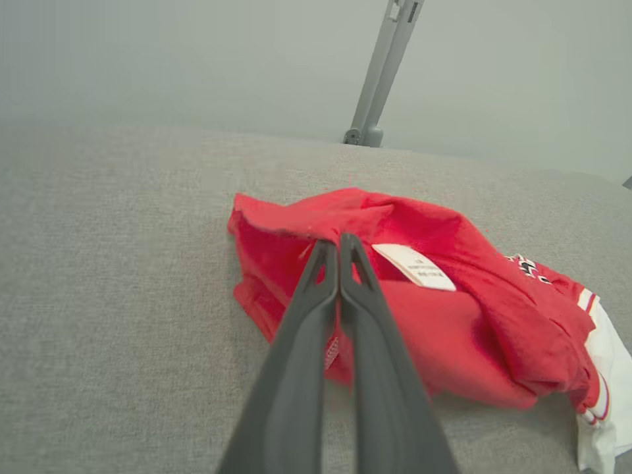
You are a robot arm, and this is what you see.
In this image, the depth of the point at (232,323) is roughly 22.5 centimetres.
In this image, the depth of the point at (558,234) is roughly 38.0 centimetres.
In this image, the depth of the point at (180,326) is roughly 21.8 centimetres.
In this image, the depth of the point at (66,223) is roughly 25.3 centimetres.
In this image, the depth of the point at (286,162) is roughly 36.3 centimetres.
